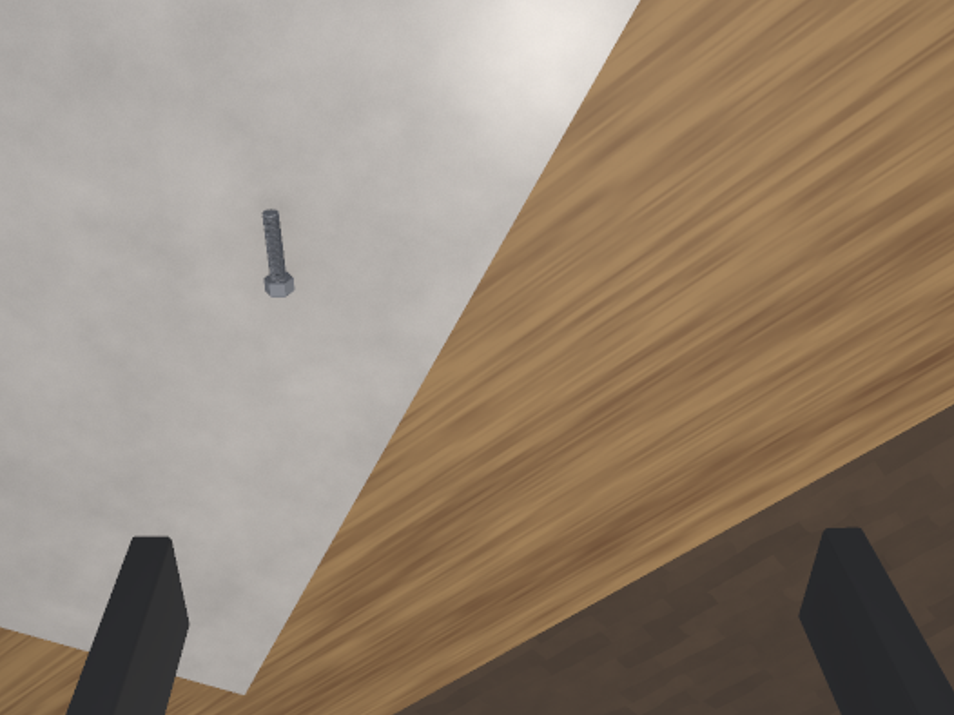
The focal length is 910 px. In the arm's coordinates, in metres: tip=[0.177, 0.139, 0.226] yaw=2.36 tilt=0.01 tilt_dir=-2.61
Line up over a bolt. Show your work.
Bolt: pixel (276, 258)
Spot straight below the gripper: (449, 62)
Gap right in the picture ≈ -0.082 m
Gap up in the picture ≈ -0.090 m
Picture right, in the arm's axes = (cos(yaw), sin(yaw)) = (cos(2.36), sin(2.36)) = (-0.710, 0.704)
Picture up, in the arm's axes = (-sin(yaw), cos(yaw)) = (-0.704, -0.710)
Move = gap right · picture right + gap up · picture up = -0.082 · (-0.710, 0.704) + (-0.090) · (-0.704, -0.710) = (0.122, 0.006) m
New position = tip + move = (0.177, 0.139) + (0.122, 0.006) = (0.299, 0.145) m
Distance to move = √(0.122² + 0.006²) = 0.122 m
Lined up already (within 0.02 m)? 0.122 ≥ 0.02, so no
